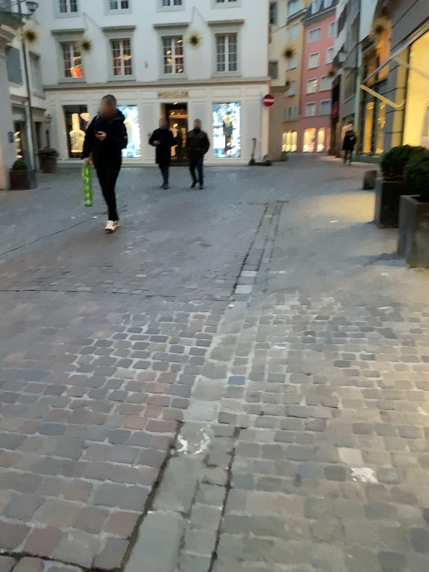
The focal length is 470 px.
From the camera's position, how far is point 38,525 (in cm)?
159

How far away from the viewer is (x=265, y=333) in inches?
124

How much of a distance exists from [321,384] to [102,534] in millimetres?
1339

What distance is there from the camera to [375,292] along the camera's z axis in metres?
3.84

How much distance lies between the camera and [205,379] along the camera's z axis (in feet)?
8.44

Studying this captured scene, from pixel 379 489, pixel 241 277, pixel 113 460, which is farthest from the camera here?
pixel 241 277

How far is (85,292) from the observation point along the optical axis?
3.90 meters

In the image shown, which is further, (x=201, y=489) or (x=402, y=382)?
(x=402, y=382)

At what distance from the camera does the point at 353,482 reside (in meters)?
1.78

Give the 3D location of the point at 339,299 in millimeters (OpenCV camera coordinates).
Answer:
(991, 155, 3729)

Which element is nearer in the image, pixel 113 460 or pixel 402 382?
pixel 113 460

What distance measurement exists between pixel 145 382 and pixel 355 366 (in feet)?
3.82

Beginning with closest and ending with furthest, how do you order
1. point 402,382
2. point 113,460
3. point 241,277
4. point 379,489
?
point 379,489 < point 113,460 < point 402,382 < point 241,277

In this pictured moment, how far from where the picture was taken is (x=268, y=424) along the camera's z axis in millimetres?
2164

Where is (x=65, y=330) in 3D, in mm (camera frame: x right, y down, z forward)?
(-988, 339, 3152)

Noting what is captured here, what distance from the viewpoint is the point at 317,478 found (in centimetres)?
181

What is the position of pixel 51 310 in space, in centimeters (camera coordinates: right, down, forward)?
(-120, 23, 351)

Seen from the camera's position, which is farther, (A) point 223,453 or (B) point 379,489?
(A) point 223,453

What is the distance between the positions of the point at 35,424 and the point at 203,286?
7.27 ft

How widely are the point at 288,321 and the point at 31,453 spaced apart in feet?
6.32

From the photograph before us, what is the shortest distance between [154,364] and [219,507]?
1.14 metres

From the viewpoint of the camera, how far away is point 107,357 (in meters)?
2.78

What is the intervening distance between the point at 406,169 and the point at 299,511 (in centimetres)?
386
